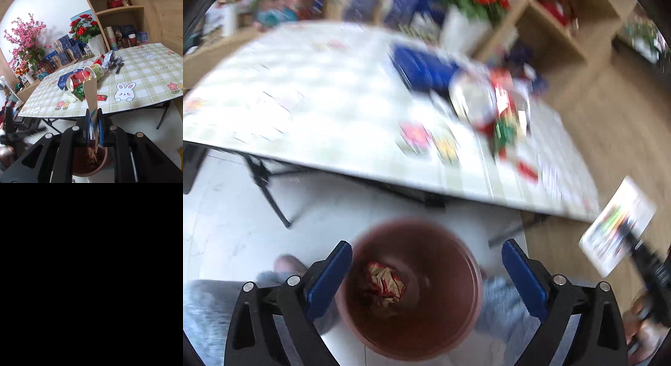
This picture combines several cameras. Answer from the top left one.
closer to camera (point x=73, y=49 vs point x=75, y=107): point x=75, y=107
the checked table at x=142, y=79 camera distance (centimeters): 28.8
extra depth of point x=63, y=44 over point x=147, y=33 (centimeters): 32.0
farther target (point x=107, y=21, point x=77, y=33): point x=107, y=21
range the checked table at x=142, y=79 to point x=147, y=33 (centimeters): 62.0
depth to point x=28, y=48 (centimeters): 85.8
